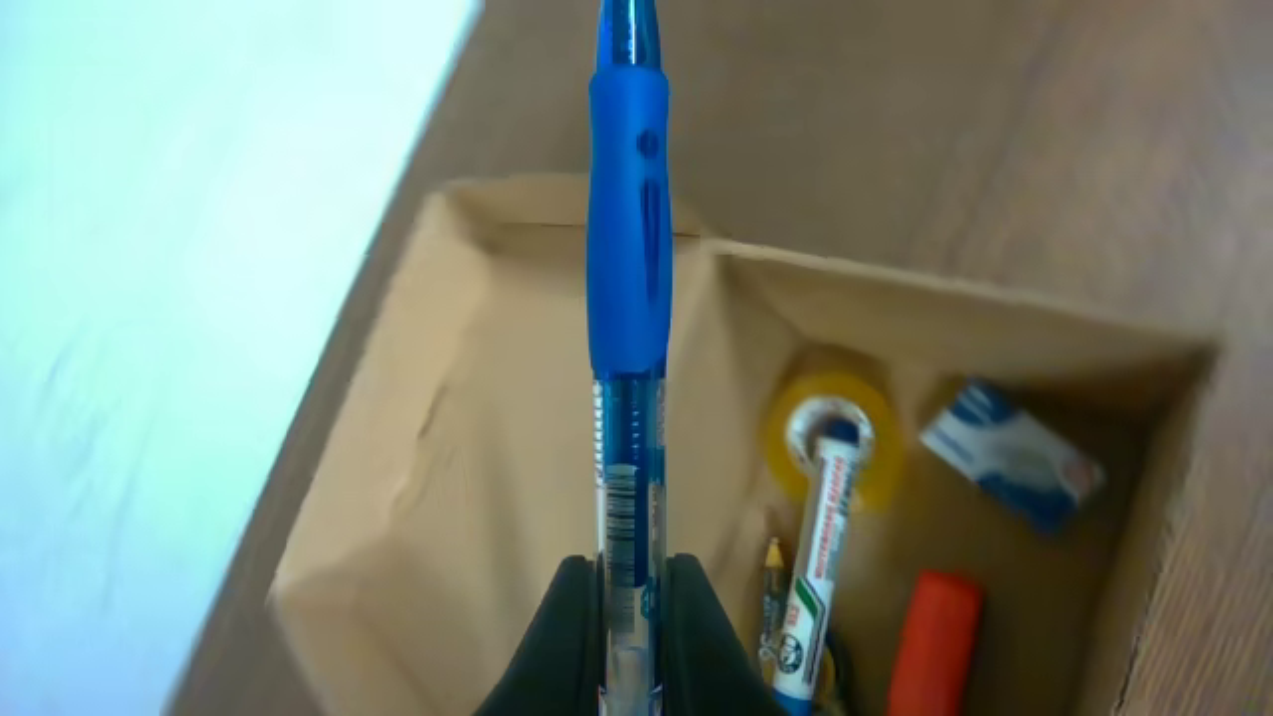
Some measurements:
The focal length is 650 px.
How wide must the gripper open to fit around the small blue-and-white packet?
approx. 3.0 cm

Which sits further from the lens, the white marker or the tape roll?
the tape roll

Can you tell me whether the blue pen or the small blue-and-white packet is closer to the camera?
the blue pen

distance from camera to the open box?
approx. 27.3 cm

